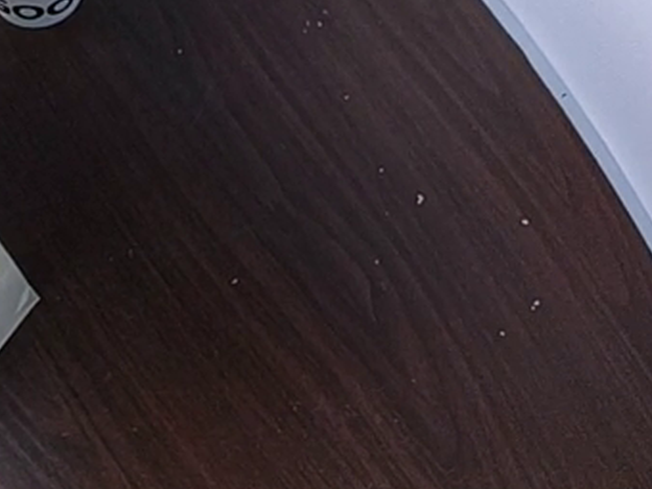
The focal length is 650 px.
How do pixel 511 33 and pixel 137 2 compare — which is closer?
pixel 137 2

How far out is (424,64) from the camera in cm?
45.3

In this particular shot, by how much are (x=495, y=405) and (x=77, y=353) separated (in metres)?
0.27

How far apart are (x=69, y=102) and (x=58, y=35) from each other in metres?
0.05

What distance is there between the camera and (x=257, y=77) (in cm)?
40.5

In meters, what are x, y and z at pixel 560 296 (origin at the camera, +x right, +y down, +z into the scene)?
(0.171, 0.038, 0.454)

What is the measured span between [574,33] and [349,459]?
1.195 feet

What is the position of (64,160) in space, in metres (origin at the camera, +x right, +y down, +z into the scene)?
(-0.151, -0.049, 0.353)

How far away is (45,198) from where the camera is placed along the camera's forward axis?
345 millimetres

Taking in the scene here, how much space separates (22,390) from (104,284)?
0.08m

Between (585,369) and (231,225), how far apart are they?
278 mm

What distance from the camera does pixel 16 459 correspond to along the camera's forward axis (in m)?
0.31

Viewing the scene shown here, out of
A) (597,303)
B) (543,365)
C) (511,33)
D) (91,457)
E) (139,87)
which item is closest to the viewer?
(91,457)

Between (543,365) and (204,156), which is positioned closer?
(204,156)

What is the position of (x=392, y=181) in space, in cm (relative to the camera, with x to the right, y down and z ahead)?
(4.3, -4.1, 42.3)

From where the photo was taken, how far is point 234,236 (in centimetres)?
37.9

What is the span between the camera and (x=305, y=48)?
0.42 m

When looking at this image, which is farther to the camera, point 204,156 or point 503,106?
point 503,106

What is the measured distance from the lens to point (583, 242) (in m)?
0.47

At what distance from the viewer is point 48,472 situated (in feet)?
1.04

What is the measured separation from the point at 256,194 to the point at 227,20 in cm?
12.1

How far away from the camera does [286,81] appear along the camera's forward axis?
412 millimetres

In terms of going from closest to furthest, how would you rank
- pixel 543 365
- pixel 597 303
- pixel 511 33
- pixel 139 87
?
pixel 139 87 → pixel 543 365 → pixel 597 303 → pixel 511 33
